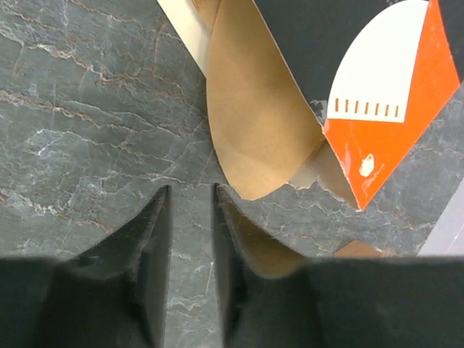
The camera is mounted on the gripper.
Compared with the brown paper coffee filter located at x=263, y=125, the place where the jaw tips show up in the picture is lower.
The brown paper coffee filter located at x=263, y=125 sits 6 cm from the gripper's fingertips.
